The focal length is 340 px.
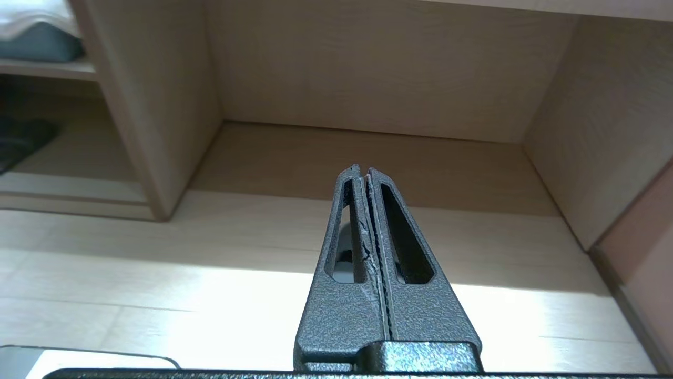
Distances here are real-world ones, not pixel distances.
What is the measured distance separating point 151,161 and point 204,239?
239 millimetres

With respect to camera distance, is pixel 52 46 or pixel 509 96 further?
pixel 509 96

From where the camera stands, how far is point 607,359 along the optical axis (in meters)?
0.733

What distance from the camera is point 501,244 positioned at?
950mm

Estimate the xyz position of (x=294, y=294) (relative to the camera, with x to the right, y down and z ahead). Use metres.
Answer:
(-0.104, 0.251, 0.807)

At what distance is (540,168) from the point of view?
1173 mm

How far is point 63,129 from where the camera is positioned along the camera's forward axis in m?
1.095

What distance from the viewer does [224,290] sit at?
803 mm

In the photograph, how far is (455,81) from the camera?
3.822 feet

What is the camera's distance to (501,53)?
1094mm

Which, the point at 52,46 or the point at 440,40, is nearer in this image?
the point at 52,46

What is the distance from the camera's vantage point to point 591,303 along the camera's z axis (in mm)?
828

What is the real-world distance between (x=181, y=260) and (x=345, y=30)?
2.741 ft

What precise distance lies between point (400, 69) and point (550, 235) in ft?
2.300

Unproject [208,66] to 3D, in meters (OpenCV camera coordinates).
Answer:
(-0.429, -0.407, 1.121)

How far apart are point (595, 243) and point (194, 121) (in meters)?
1.204

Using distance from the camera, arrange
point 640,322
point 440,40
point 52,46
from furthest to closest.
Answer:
point 440,40, point 640,322, point 52,46

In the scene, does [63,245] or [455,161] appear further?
[455,161]

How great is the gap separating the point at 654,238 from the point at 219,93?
52.54 inches

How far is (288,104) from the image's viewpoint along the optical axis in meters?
1.262

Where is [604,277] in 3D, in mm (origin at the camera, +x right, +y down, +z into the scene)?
(697, 231, 874)

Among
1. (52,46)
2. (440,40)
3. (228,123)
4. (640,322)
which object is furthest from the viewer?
(228,123)

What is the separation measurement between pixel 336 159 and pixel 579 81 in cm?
78.3
